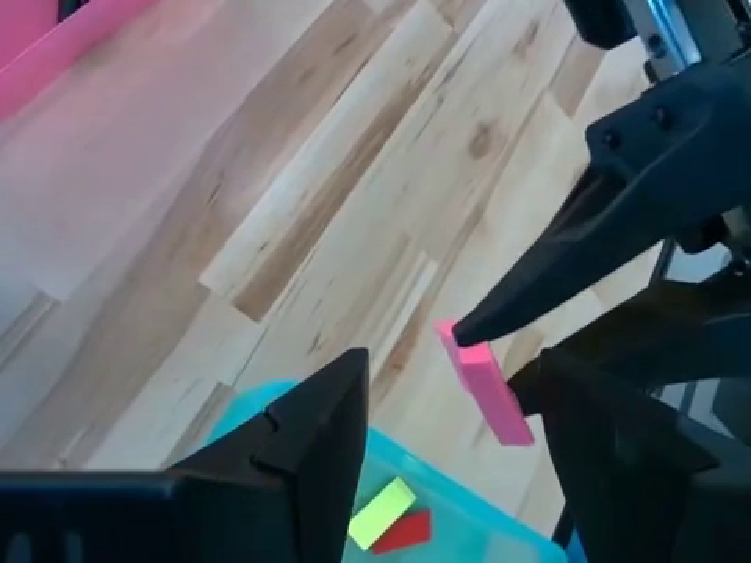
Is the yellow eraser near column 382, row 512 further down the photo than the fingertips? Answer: yes
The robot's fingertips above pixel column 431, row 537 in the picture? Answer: yes
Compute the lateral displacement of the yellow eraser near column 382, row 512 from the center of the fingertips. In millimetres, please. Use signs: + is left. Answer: 34
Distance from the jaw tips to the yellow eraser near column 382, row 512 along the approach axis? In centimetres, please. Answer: 17.0
